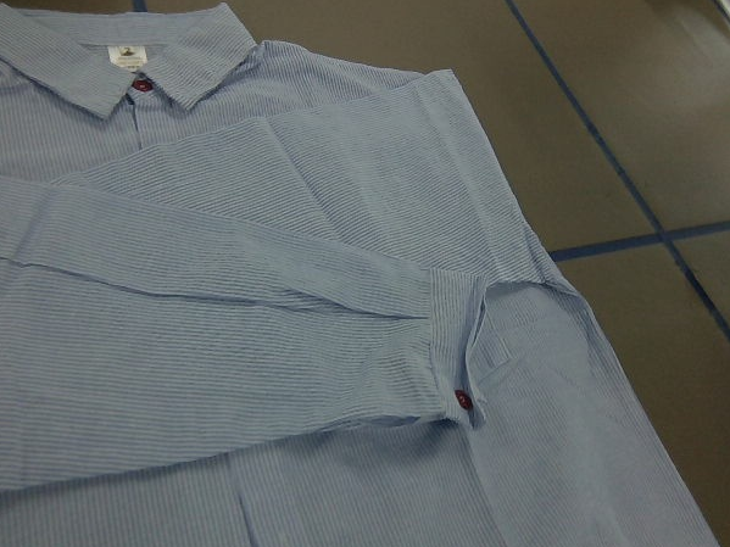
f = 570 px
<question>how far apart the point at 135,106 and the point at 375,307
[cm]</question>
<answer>approx 21.9 centimeters</answer>
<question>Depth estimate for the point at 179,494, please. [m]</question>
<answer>Around 0.280 meters.</answer>
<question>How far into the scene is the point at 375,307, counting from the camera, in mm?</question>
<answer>Its depth is about 368 millimeters.</answer>
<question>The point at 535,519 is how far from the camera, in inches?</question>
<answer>The point at 535,519 sits about 13.0 inches away.</answer>
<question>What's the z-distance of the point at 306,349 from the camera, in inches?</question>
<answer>13.3 inches, roughly.</answer>
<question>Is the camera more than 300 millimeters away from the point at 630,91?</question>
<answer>yes</answer>
